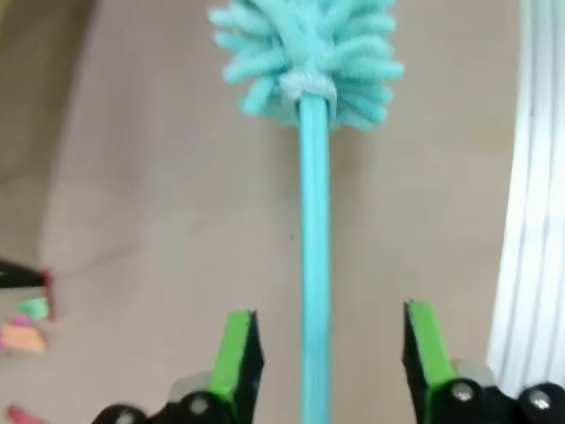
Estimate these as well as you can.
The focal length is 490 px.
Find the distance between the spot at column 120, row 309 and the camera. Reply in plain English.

The spot at column 120, row 309 appears at a camera distance of 0.410 meters.

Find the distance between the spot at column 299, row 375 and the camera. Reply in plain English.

The spot at column 299, row 375 appears at a camera distance of 0.397 meters.

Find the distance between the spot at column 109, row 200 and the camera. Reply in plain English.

The spot at column 109, row 200 appears at a camera distance of 0.419 meters.

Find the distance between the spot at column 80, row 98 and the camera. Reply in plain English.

The spot at column 80, row 98 appears at a camera distance of 0.429 meters.

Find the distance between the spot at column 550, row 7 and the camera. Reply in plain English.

The spot at column 550, row 7 appears at a camera distance of 0.556 meters.

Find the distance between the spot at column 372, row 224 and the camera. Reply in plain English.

The spot at column 372, row 224 appears at a camera distance of 0.403 meters.

